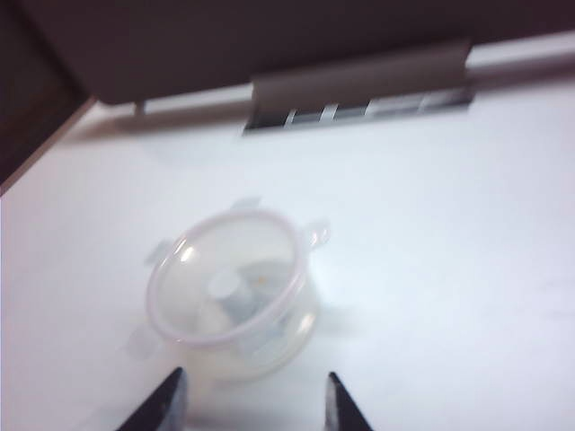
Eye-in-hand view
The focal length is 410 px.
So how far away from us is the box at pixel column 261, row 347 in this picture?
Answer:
About 0.402 m.
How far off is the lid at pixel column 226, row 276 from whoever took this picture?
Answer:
About 0.394 m.
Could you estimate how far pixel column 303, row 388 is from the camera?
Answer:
About 0.363 m.
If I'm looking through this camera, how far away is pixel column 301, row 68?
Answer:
About 0.709 m.
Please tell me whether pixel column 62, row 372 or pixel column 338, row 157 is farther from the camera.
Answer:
Pixel column 338, row 157.
